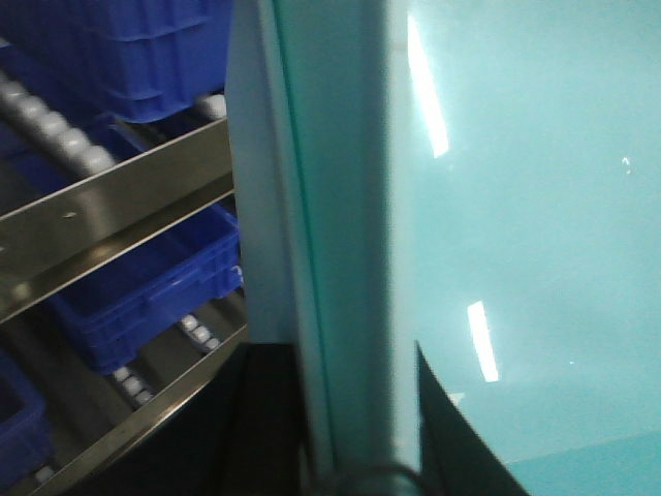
Can you tell how far pixel (619, 307) is from the camera in metres?
Answer:
Approximately 0.21 metres.
Which one is closer to the lens, pixel (381, 405) or the bin at pixel (516, 206), in this image?
Answer:
Pixel (381, 405).
Guess how far pixel (572, 138) is from the lens. [metres]
Answer:
Approximately 0.20 metres.
Under 0.03 metres from the camera, pixel (213, 442)? Return a boolean.
Answer:
False
